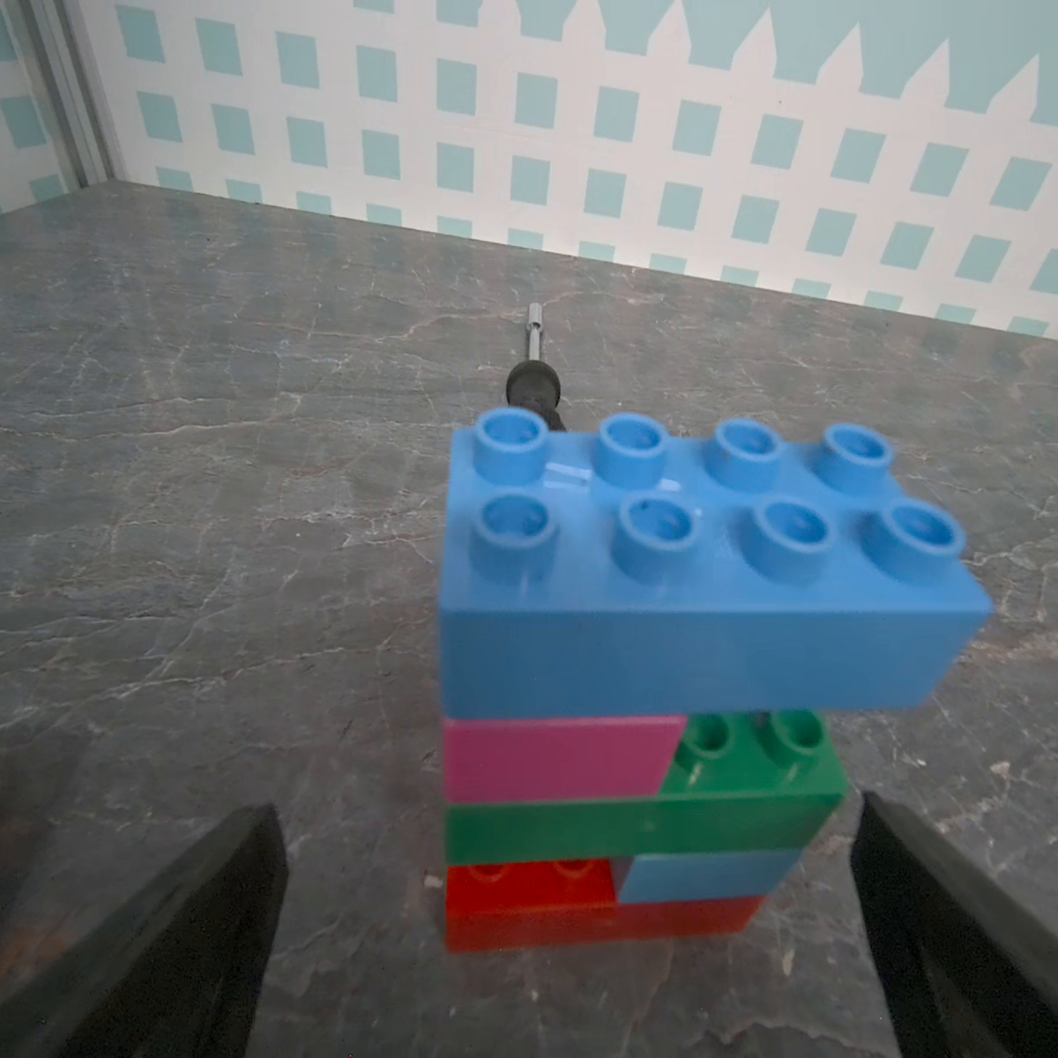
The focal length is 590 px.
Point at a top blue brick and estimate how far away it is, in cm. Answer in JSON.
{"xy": [665, 575], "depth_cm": 6.3}
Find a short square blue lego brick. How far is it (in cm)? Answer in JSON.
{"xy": [688, 875], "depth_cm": 10.7}
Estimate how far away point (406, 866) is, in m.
0.130
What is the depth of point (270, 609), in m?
0.176
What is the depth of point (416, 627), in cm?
17.8
